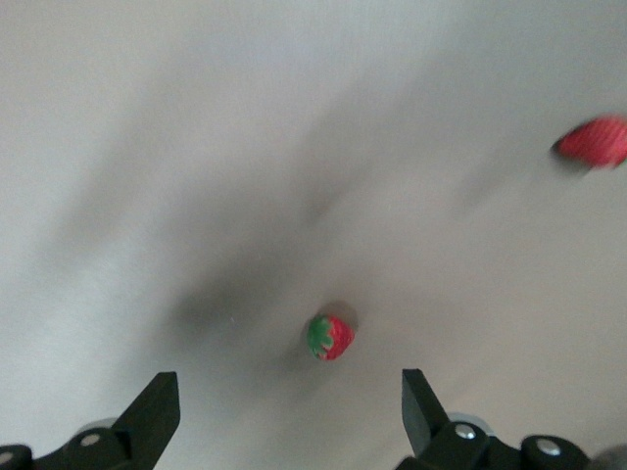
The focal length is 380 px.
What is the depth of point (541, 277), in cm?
27.3
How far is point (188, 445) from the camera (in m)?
0.326
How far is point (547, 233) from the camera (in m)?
0.260
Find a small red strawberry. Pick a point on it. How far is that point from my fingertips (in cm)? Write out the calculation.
Where the fingertips would meet: pixel (291, 374), depth ≈ 16.4 cm
Small red strawberry: pixel (598, 142), depth ≈ 22.1 cm
Forward = object depth - fingertip depth = 22.1 - 16.4 = 5.7 cm
Right of the fingertips ≈ 17.7 cm
Down from the fingertips ≈ -11.5 cm
Distance = √(forward² + right² + down²) = √(5.7² + 17.7² + (-11.5)²) = 21.9 cm
